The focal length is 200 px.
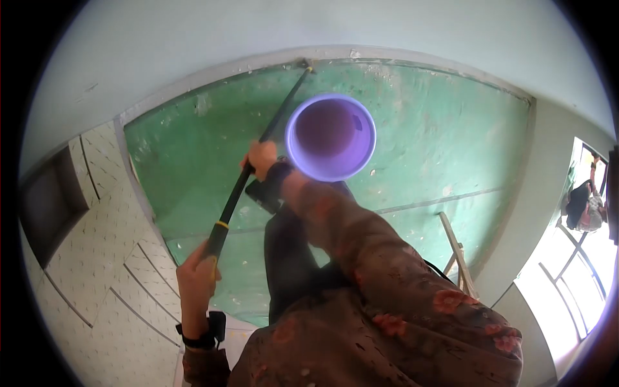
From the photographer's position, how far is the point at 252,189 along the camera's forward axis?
356 millimetres

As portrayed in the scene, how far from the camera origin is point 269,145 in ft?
1.354

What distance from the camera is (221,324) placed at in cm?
29.9

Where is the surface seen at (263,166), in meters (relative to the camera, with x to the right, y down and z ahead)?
(-0.112, -0.060, 0.382)

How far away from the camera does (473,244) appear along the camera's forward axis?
58.46 inches

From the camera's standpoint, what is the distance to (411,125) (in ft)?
3.191

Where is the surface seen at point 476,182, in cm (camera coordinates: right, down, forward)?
(122.5, -10.6, 118.9)

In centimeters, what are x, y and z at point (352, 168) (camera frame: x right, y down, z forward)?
(13.7, -11.9, 83.2)

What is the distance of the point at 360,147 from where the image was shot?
80.3 centimetres

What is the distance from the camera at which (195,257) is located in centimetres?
27.6

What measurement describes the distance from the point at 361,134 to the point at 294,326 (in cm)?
75.0

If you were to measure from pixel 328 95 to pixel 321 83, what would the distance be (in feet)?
0.786

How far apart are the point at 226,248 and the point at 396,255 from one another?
146.0 cm

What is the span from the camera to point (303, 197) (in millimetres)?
327

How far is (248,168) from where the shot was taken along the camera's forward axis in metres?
0.412

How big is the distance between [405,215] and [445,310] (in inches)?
47.56
